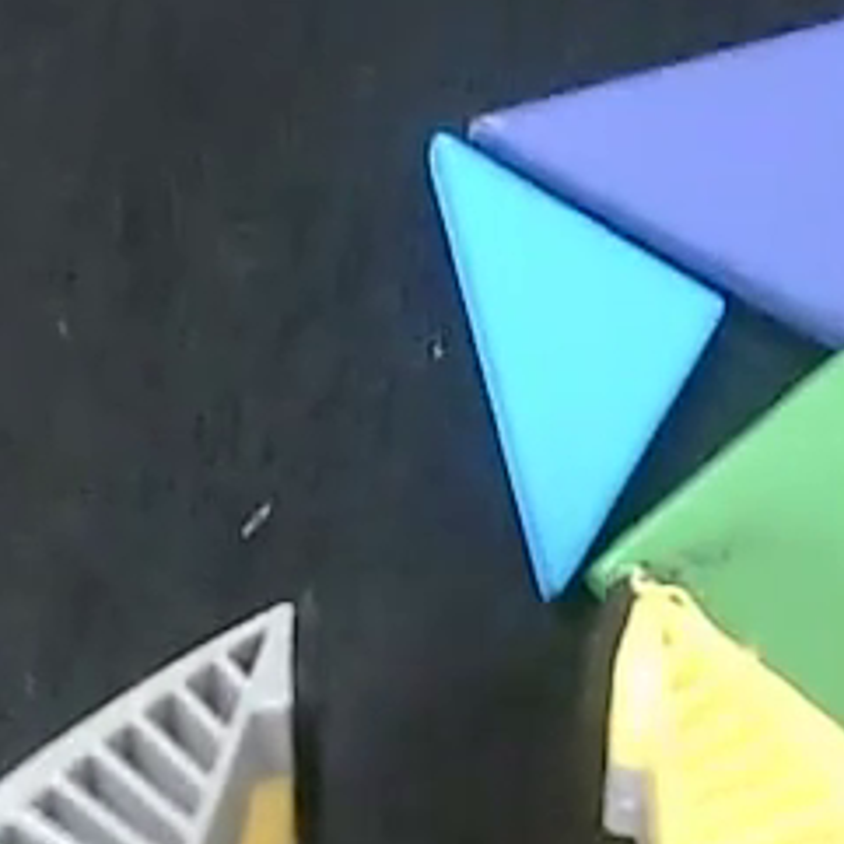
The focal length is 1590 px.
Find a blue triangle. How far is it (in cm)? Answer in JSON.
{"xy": [590, 330], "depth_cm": 15.9}
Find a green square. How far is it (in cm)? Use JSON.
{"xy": [838, 541], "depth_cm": 15.4}
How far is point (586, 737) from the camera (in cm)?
15.8
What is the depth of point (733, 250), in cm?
16.0
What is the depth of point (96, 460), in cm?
16.2
